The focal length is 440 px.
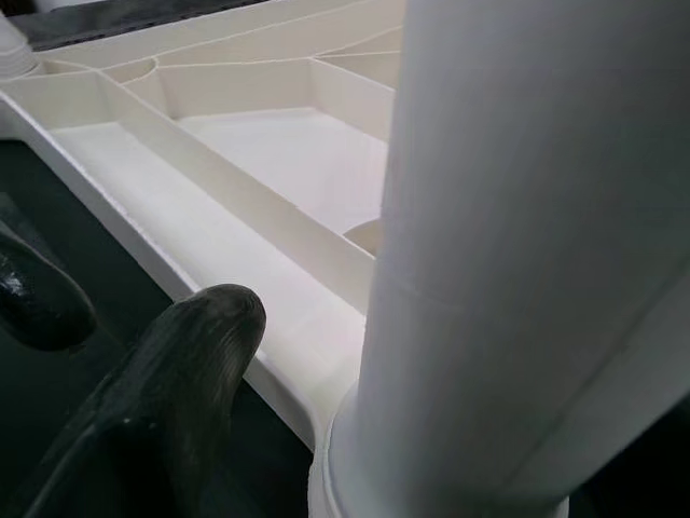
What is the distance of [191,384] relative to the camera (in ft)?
0.206

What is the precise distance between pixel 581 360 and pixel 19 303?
0.097 metres

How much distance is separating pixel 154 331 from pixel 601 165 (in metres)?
0.070

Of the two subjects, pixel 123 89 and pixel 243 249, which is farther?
pixel 123 89

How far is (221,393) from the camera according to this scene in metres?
0.071

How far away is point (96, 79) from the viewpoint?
0.234m

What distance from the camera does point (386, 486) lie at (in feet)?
0.234

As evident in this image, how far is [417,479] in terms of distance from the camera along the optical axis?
0.220ft

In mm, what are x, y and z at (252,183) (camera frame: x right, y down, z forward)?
(-36, -26, 167)

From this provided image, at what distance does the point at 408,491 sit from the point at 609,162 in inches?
2.20

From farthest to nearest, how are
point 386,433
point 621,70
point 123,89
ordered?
point 123,89 → point 386,433 → point 621,70

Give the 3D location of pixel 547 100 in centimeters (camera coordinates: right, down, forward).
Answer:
(2.0, -1.5, 4.3)

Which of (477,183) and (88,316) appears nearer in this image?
(477,183)

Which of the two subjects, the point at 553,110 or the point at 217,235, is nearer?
the point at 553,110

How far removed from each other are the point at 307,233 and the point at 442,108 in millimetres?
108

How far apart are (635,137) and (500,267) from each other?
0.065ft

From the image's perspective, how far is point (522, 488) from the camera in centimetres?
6.6

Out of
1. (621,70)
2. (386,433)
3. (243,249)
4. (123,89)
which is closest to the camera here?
(621,70)

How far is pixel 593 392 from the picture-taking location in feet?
0.210

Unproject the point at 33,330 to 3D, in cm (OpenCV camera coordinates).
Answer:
(-5.9, 1.5, 8.2)

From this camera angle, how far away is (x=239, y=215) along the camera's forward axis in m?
0.178

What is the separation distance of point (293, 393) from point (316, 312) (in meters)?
0.040

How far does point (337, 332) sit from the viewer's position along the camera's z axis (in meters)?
0.133
